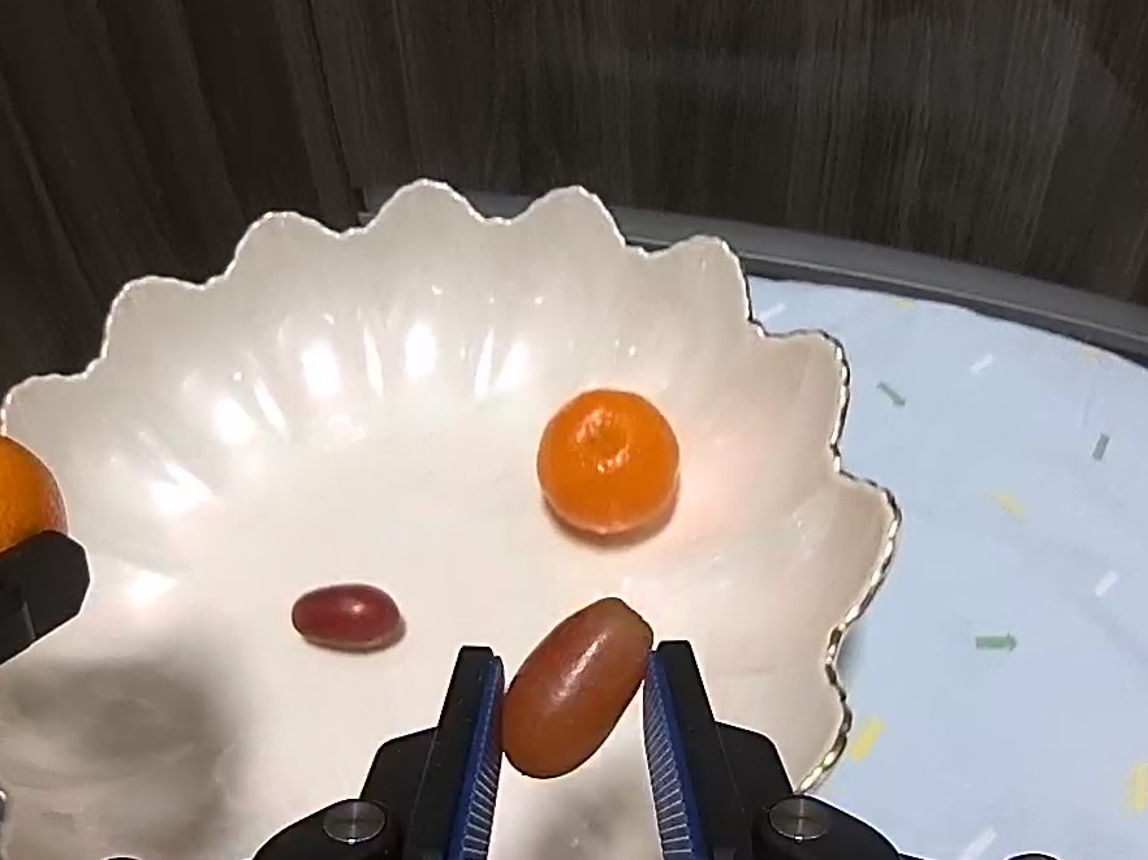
**Checking: how far is the dark red fruit at <345, 614> from my camera right now?
A) 20.6 inches B) 9.0 inches C) 13.6 inches**
B

**For a two-finger grasp, how wide is the small mandarin?
A) 1.7 inches B) 3.1 inches**
A

**How long is the reddish oblong fruit at <573, 705>?
A) 1.2 inches B) 4.6 inches C) 2.3 inches**
A

**Do you know how wide the reddish oblong fruit at <573, 705> is?
A) 1.2 inches B) 0.7 inches C) 2.1 inches**
B

**Find the depth of the reddish oblong fruit at <573, 705>.
A) 8.7 inches B) 2.2 inches C) 4.4 inches D) 1.1 inches**
C

**how far away is the small mandarin from the camera in this shot
A) 2.1 inches B) 1.0 inches C) 4.5 inches D) 9.5 inches**
D

